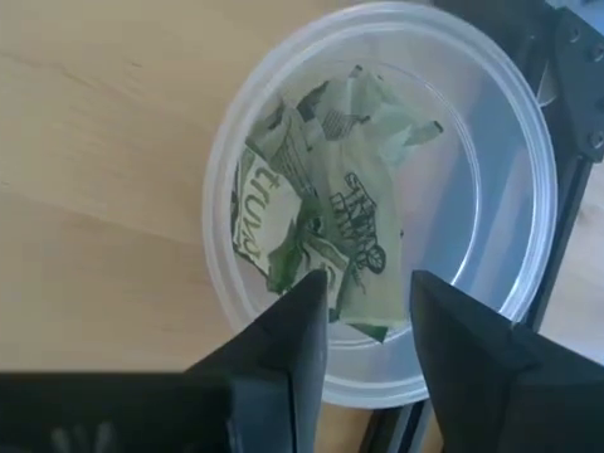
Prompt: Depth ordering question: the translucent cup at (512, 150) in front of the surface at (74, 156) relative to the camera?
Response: Yep.

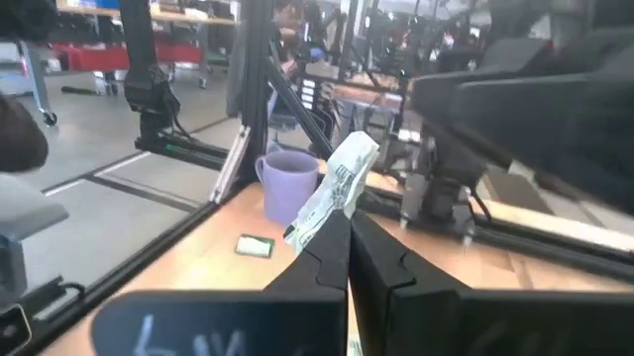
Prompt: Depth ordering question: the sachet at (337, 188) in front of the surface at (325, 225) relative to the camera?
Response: Nope.

